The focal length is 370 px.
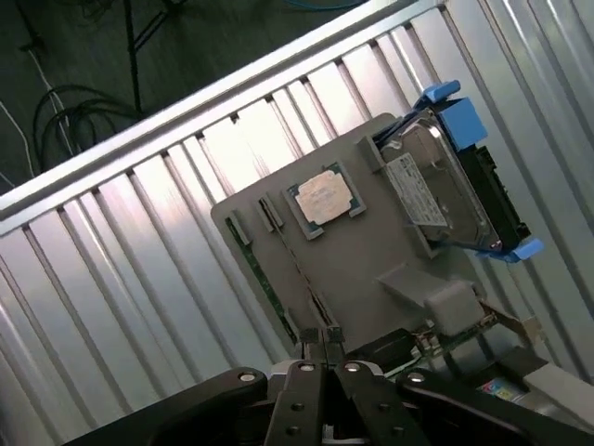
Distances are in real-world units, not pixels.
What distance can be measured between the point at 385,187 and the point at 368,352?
157 millimetres

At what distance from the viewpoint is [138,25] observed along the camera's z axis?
3.792 ft

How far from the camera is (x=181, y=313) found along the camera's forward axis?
1.211 ft

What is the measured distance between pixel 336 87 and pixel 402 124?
0.399 feet

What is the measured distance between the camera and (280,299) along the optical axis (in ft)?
1.189

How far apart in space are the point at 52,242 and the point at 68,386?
0.148 metres

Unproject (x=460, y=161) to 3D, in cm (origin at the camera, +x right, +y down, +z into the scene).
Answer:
(9.9, -4.0, 21.8)

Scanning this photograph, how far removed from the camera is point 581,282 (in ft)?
1.242

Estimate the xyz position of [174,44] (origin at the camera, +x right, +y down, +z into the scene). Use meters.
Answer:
(-0.391, -0.592, 1.169)

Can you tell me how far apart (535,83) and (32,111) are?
1384mm

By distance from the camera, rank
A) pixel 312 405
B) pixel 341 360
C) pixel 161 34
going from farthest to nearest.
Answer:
pixel 161 34
pixel 341 360
pixel 312 405

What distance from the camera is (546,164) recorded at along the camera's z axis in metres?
0.375

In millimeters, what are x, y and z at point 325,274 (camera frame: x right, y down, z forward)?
(29, 46, 362)

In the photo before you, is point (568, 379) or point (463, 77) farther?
point (463, 77)

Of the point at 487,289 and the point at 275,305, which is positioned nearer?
the point at 275,305

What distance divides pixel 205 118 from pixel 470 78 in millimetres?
272

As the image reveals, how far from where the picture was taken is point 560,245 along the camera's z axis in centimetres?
37.7

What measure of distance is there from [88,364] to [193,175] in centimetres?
22.1

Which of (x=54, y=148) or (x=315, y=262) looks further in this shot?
(x=54, y=148)

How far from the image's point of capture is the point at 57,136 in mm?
1183

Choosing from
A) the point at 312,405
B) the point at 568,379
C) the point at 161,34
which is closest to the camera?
the point at 312,405

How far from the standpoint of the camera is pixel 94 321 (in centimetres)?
36.8

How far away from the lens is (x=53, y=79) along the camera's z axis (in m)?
1.165
